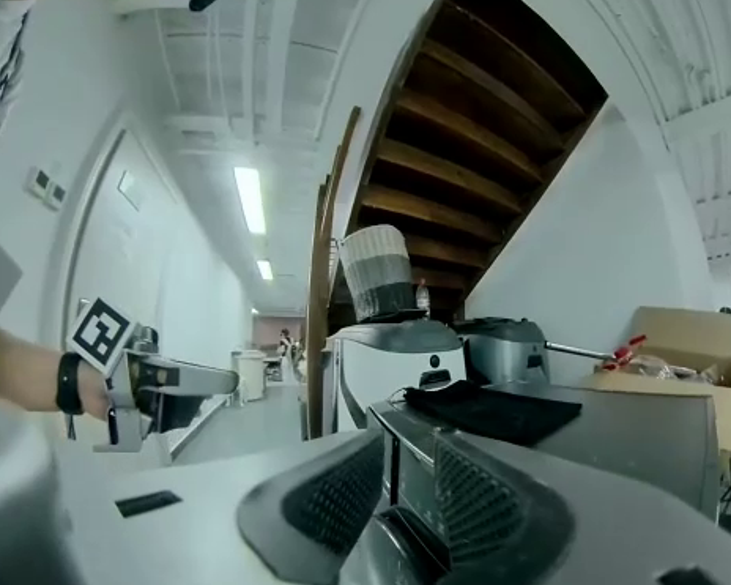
The camera sees the surface at (512,330) at a depth of 1160 millimeters.
From the camera's viewpoint, the closer of the surface at (222,385) and the surface at (301,470) is the surface at (301,470).
The actual distance between the surface at (512,330) and the surface at (301,470) is close to 1392 millimeters.
Looking at the surface at (271,191) and the surface at (410,426), the camera sits closer to the surface at (410,426).
The distance separating the surface at (271,191) and the surface at (410,426) is roughly 2677 millimeters.
